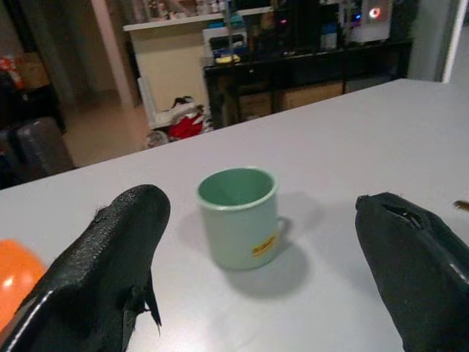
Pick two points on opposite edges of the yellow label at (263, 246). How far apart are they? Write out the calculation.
Physical size ≈ 3.2 cm
Opposite edges: (253, 254), (278, 236)
Size in the image = √((278 - 253)² + (254 - 236)²) = 31 px
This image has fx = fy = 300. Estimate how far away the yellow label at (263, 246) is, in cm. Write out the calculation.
Depth = focal length × physical size / size in the image = 300 × 3.2 / 31 = 31.0 cm
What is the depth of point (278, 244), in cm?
33.2
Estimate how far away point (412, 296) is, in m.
0.072
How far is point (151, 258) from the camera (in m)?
0.091
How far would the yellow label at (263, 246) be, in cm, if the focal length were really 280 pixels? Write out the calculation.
Depth = focal length × physical size / size in the image = 280 × 3.2 / 31 = 28.9 cm
